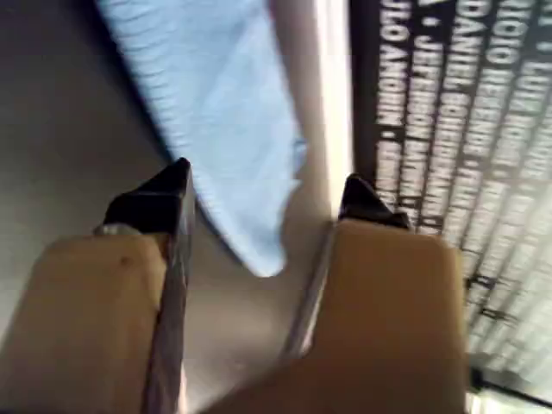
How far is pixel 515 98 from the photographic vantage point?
0.589 meters

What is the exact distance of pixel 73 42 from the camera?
23.5cm

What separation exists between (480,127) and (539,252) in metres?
0.325

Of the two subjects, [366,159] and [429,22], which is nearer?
[429,22]

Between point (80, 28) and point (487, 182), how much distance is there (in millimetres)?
682

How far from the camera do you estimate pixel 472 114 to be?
63.5 cm

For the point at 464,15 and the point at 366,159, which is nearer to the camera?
the point at 464,15

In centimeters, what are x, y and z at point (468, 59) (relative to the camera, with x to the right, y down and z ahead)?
(26.7, -19.5, 56.8)

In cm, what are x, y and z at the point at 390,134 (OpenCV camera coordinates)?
(21.5, -12.7, 73.0)

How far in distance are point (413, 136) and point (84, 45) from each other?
1.907 ft

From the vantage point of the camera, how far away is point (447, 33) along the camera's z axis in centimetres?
55.0

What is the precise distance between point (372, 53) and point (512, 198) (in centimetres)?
34.8

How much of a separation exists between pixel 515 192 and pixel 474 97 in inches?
8.13

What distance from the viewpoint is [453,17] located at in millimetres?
531

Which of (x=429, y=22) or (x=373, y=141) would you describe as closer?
(x=429, y=22)

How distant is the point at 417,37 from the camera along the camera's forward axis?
1.866 ft

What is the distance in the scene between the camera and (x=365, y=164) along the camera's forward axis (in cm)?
81.5

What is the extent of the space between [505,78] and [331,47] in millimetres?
228

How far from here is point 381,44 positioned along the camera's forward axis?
1.958 feet

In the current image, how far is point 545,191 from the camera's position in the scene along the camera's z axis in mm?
698

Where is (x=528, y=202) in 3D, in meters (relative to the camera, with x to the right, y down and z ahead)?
(0.439, -0.019, 0.730)
